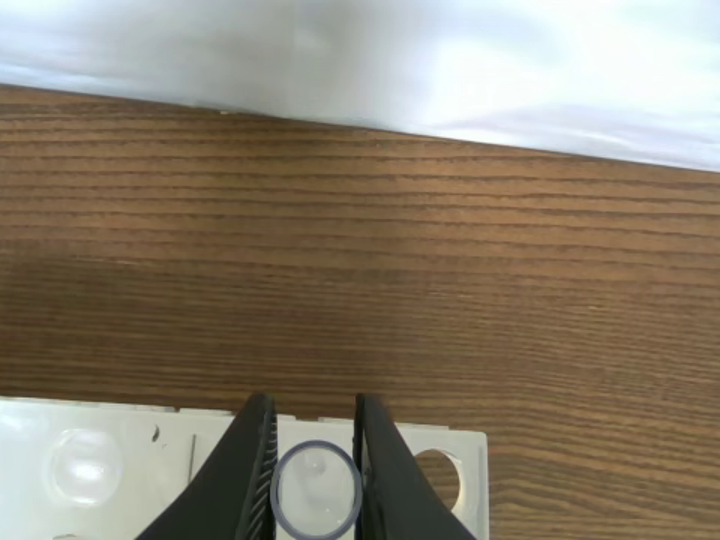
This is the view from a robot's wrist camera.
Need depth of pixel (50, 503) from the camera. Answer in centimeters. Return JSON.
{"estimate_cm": 11.0}
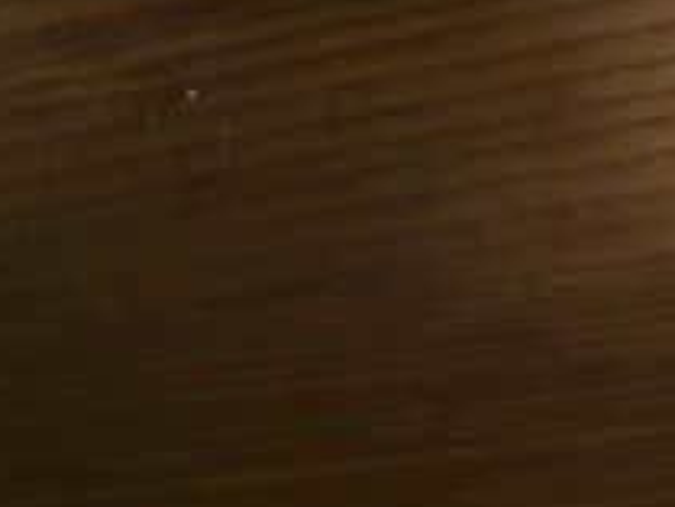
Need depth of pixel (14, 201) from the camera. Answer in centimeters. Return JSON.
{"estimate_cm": 24.5}
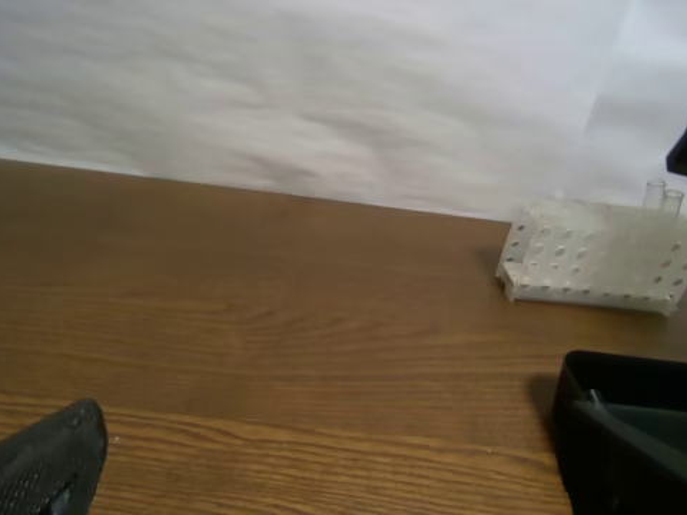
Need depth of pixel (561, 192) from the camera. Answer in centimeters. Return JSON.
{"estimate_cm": 62.9}
